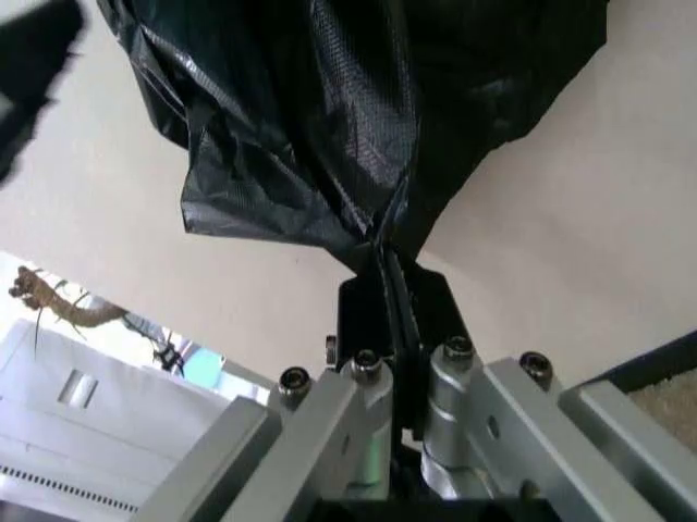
What's the distance from my viewpoint to the surface at [257, 364] (cm)?
=> 64.2 cm
Along the viewing direction, how far away is the surface at [671, 365] (cm)?
=> 46.0 cm
Which is at less depth: the surface at [20, 220] or the surface at [198, 407]?
=> The surface at [20, 220]
Is it the case that the surface at [232, 281] is closer to the camera than the surface at [260, 347]?
=> Yes
Tell me the distance from the viewpoint to the surface at [142, 174]. Measure in cm.
=> 40.4 cm
